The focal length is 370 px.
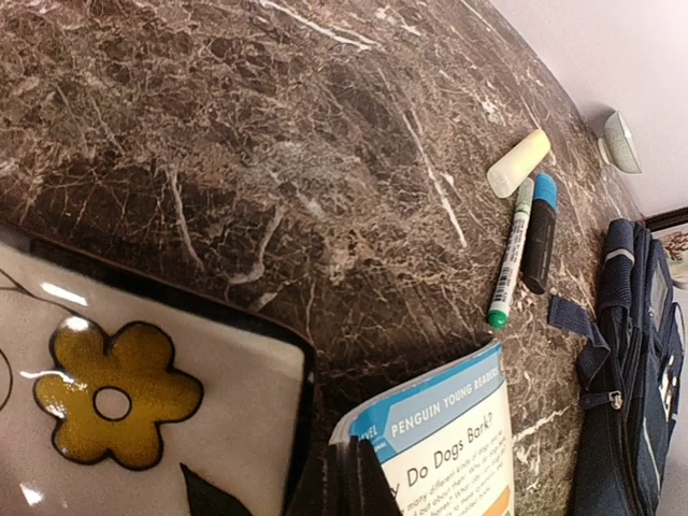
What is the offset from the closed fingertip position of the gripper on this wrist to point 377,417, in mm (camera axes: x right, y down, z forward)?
(13, 1, 27)

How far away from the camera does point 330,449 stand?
85 millimetres

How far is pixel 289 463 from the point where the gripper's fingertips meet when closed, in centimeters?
2.5

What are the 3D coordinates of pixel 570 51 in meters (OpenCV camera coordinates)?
(0.357, -0.316, 0.418)

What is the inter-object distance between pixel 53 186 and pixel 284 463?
0.119 meters

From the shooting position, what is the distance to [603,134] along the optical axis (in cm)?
48.1

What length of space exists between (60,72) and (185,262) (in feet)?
0.301

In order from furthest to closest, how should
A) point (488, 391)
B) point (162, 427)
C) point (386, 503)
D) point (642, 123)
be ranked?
point (642, 123), point (488, 391), point (162, 427), point (386, 503)

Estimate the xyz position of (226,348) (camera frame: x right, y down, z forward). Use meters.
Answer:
(-0.032, 0.026, 0.103)

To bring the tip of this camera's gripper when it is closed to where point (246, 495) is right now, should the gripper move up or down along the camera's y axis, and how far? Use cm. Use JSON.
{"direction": "down", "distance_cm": 2.1}

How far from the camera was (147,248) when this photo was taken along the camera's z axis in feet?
0.366

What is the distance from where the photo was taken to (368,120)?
18.1cm

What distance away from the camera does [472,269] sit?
20.3cm

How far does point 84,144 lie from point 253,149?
2.61 inches

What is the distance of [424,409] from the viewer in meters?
0.136

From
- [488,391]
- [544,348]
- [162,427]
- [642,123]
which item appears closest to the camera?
[162,427]

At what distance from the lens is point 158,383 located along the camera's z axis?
0.094m

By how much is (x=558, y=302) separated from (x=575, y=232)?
4.56 inches

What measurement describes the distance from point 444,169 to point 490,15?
0.307 m

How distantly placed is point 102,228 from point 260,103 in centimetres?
8.4

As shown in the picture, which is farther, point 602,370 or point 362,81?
point 602,370

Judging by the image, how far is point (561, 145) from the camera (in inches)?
14.21

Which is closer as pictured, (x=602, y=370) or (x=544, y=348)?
(x=544, y=348)

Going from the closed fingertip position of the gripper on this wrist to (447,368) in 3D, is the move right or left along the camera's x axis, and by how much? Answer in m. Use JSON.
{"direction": "right", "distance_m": 0.048}

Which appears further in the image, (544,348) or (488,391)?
(544,348)

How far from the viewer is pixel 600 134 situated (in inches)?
20.28

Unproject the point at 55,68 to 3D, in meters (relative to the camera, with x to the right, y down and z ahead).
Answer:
(-0.107, -0.073, 0.099)
